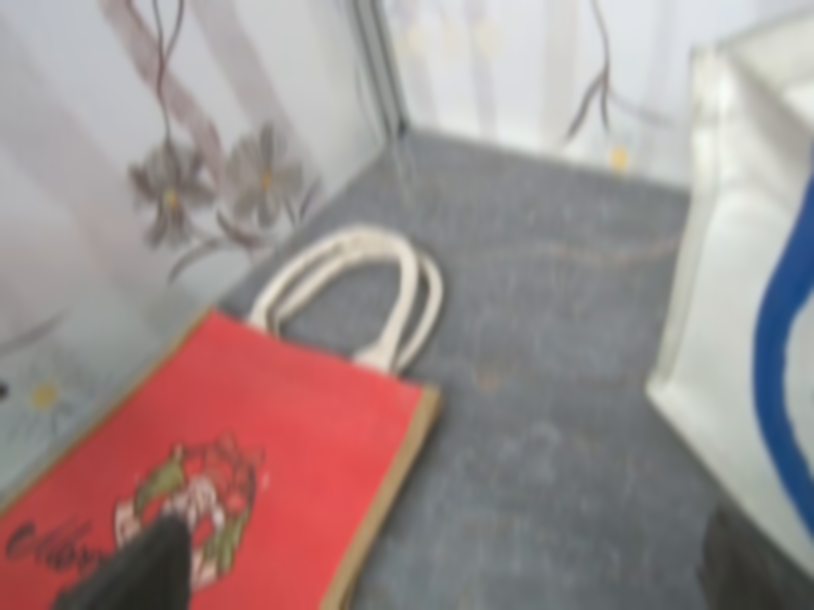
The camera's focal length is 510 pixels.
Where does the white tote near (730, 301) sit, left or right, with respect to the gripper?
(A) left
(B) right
B
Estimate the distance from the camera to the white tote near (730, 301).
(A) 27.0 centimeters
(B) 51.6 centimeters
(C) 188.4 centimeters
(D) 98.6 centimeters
A
